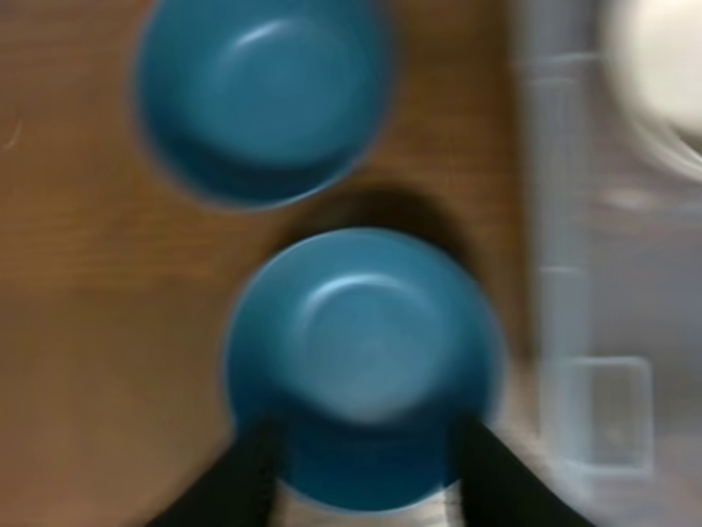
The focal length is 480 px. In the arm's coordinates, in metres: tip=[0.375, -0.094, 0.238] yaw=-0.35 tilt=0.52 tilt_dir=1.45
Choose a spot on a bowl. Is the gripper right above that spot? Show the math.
Bowl: pixel (363, 343)
Going straight down, the gripper lands at: (397, 328)
Gap right in the picture ≈ -0.025 m
Gap up in the picture ≈ -0.011 m
Picture right, in the arm's axes = (cos(yaw), sin(yaw)) = (cos(-0.35), sin(-0.35)) = (0.939, -0.343)
Picture up, in the arm's axes = (-sin(yaw), cos(yaw)) = (0.343, 0.939)
Move = gap right × picture right + gap up × picture up = -0.025 × (0.939, -0.343) + (-0.011) × (0.343, 0.939) = (-0.027, -0.002) m
New position = tip + move = (0.375, -0.094) + (-0.027, -0.002) = (0.348, -0.096) m
Distance to move = √((-0.027)² + (-0.002)²) = 0.027 m
Lined up (within 0.02 m)? 0.027 ≥ 0.02, so no
